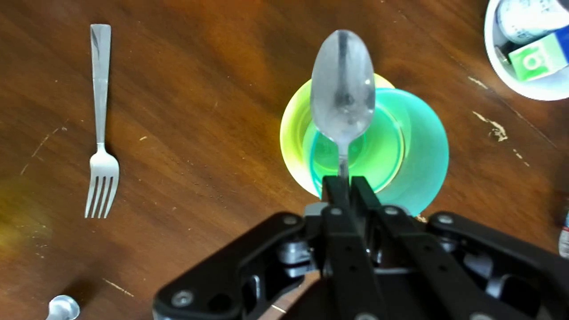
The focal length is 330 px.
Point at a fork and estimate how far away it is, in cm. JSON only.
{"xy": [102, 120], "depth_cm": 31.7}
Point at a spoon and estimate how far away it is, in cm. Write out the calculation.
Pixel: (343, 84)
Opposite edges: (310, 103), (374, 103)
Size in the image = 374 - 310 = 64 px
Actual size ≈ 3.5 cm
Distance = focal length * actual size / size in the image = 330 * 3.5 / 64 = 18.0 cm
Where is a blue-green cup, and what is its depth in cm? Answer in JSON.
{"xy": [425, 151], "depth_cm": 21.9}
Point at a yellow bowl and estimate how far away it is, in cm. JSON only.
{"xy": [291, 133], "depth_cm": 29.7}
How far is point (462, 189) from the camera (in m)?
0.354
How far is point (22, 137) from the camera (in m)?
0.321
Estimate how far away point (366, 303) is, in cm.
7.3
